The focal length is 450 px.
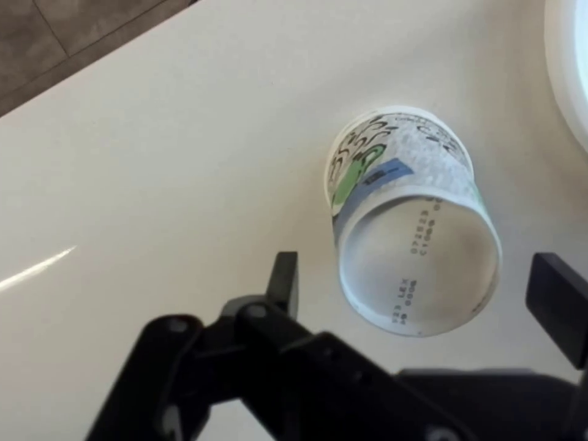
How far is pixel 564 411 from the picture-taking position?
0.081m

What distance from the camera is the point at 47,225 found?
319 mm

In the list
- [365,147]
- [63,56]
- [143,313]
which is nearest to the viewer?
[365,147]

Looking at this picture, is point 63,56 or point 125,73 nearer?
point 125,73

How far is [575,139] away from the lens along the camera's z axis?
0.851 ft

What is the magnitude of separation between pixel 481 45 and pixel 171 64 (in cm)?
17.9

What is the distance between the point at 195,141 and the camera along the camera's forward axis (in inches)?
11.27

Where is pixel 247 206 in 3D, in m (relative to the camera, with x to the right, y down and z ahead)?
(-0.030, -0.009, 0.298)

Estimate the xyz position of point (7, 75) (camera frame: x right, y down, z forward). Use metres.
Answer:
(-0.669, -0.341, 1.109)

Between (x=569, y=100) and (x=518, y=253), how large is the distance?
10.2 centimetres

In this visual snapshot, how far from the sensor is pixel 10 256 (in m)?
0.332

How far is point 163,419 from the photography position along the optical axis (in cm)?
8.3

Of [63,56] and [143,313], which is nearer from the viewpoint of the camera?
[143,313]

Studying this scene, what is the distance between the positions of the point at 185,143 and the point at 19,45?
3.378 ft

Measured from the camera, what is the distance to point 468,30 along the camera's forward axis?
24.5 centimetres

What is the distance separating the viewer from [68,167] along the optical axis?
0.991ft

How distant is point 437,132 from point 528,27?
0.270ft

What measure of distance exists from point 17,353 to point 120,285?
0.361ft

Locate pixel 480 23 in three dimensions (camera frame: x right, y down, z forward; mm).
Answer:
(104, -110, 243)

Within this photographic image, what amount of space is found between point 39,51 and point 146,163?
3.240 ft

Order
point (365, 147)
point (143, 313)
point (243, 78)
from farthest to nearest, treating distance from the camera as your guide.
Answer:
1. point (143, 313)
2. point (243, 78)
3. point (365, 147)

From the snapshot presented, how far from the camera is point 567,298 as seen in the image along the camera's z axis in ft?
0.421
